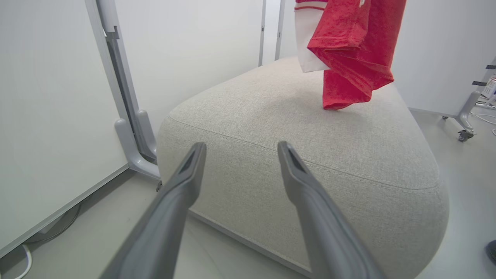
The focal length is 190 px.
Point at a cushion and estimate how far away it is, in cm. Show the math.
Location: (348, 127)
Edge pixels: (160, 126), (448, 208)
Size in the image = sqrt((448 - 160)^2 + (208 - 126)^2) = 299 px
True size ≈ 51.0 cm
Depth = focal length * true size / size in the image = 190 * 51.0 / 299 = 32.4 cm
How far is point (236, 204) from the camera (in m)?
0.358
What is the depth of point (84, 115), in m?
0.493
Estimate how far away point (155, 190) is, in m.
0.651
